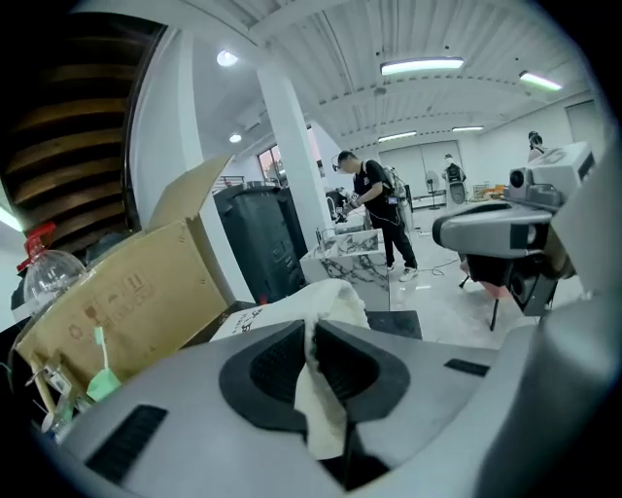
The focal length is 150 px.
Q: Is it the surface at column 404, row 175 or the surface at column 260, row 136 that's closer to the camera?
A: surface at column 404, row 175
Q: the surface at column 430, row 205 vs the surface at column 330, row 227, which is further away
A: surface at column 430, row 205
Q: Can you tell how far the surface at column 441, row 307 is from the camera in feet?
A: 3.5
Q: Camera-to-surface at column 234, row 168 range in feet?
A: 20.0
